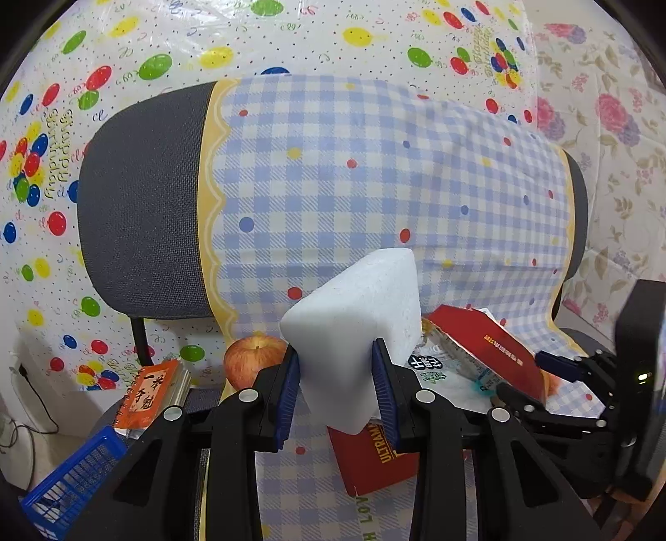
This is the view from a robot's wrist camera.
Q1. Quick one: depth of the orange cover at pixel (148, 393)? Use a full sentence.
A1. The z-distance from the camera to the orange cover at pixel (148, 393) is 20.8 cm.

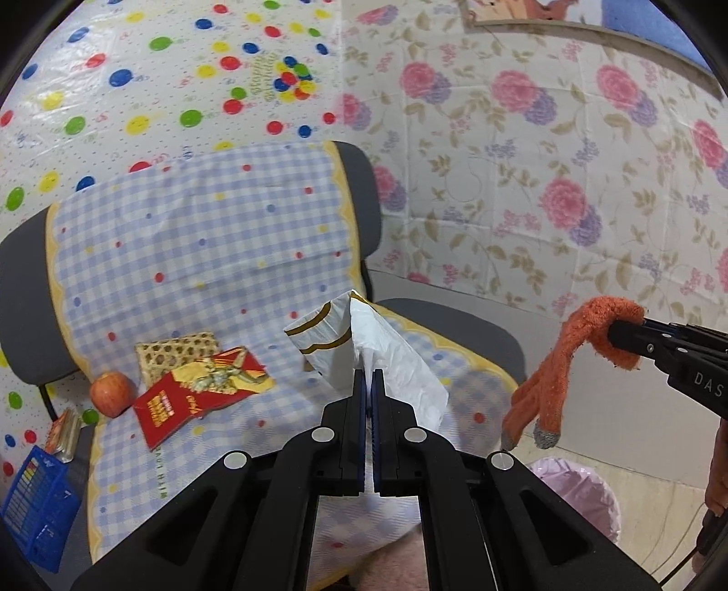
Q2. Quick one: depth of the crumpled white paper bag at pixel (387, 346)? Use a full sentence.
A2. The z-distance from the camera to the crumpled white paper bag at pixel (387, 346) is 14.7 cm.

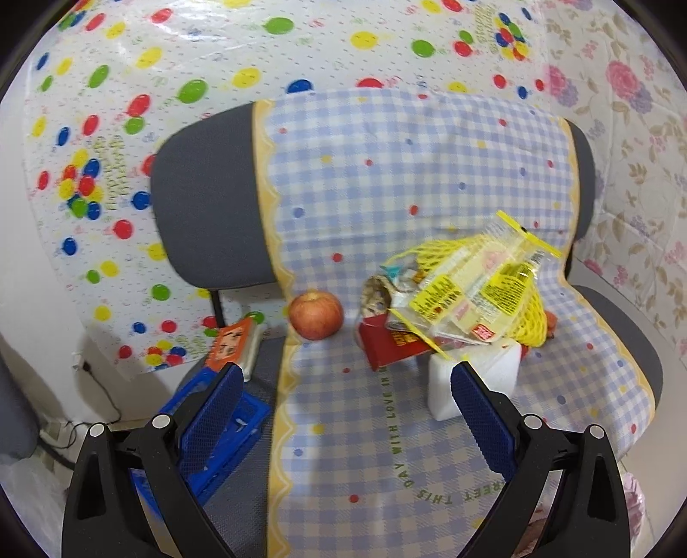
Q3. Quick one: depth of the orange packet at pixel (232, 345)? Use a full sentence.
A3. The z-distance from the camera to the orange packet at pixel (232, 345) is 35.7 cm.

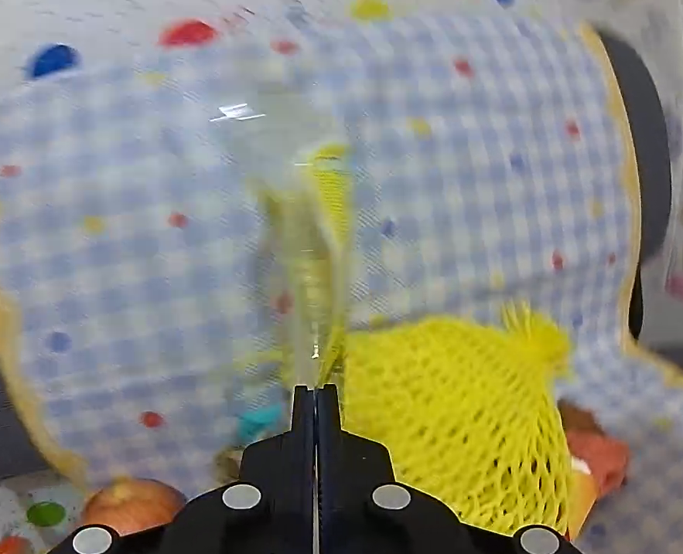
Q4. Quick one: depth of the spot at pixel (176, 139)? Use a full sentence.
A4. The z-distance from the camera to the spot at pixel (176, 139) is 28.0 cm.

